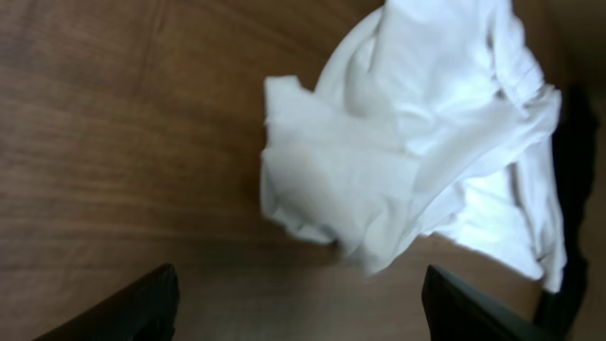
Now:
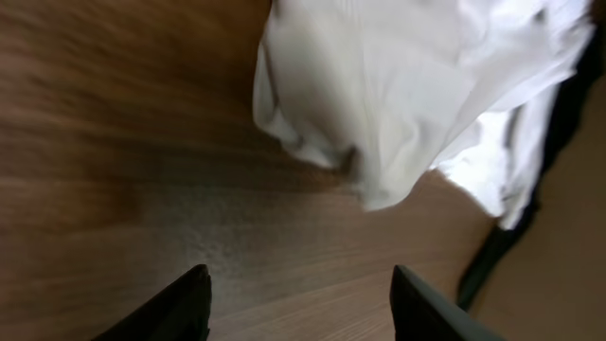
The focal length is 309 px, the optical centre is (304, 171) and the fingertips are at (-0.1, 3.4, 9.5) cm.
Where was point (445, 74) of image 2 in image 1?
[391, 161]
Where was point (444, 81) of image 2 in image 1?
[395, 165]
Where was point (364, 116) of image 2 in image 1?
[335, 201]
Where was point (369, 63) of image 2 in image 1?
[331, 165]
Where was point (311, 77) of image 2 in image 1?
[293, 180]
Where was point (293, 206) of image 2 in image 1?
[304, 279]
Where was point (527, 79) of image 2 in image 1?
[498, 145]
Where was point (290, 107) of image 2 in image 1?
[284, 201]
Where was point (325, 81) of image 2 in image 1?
[303, 182]
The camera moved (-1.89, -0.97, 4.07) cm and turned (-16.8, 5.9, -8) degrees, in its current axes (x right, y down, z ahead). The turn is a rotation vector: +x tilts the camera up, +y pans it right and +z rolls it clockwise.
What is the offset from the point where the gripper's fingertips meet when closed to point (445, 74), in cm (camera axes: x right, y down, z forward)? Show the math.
Match in image 1: (391, 161)
Lens distortion: small
Corrected for the turn = (391, 161) rotated by (16.8, -5.9, 8) degrees = (368, 79)
Disparity in x = 368 - 445 = -77 px
Pixels from centre = 368 - 304 = 64 px
Depth = (focal length · move right - pixels from centre · move ahead) / disparity = (309 · (-1.89) - 64 · 4.07) / (-77) = (-584.01 - 260.48) / (-77) = -844.49 / (-77) = 11.0 cm
Right of the camera = (x - centre x) · depth / focal length = (445 - 304) · 11.0 / 309 = 5.0 cm
Down from the camera = (y - centre y) · depth / focal length = (74 - 171) · 11.0 / 309 = -3.5 cm
From the fingertips = (right, down, depth) - fingertips = (5.0, -3.5, 11.0) - (-0.1, 3.4, 9.5) = (5.1, -6.9, 1.5) cm
Between the fingers? no
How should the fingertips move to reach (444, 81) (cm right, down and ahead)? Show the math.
Match in image 1: (395, 165)
Lens distortion: small
Corrected for the turn = (395, 165) rotated by (16.8, -5.9, 8) degrees = (371, 84)
Disparity in x = 371 - 444 = -73 px
Pixels from centre = 371 - 304 = 67 px
Depth = (focal length · move right - pixels from centre · move ahead) / disparity = (309 · (-1.89) - 67 · 4.07) / (-73) = (-584.01 - 272.69) / (-73) = -856.7 / (-73) = 11.7 cm
Right of the camera = (x - centre x) · depth / focal length = (444 - 304) · 11.7 / 309 = 5.3 cm
Down from the camera = (y - centre y) · depth / focal length = (81 - 171) · 11.7 / 309 = -3.4 cm
From the fingertips = (right, down, depth) - fingertips = (5.3, -3.4, 11.7) - (-0.1, 3.4, 9.5) = (5.4, -6.8, 2.2) cm
Between the fingers? no
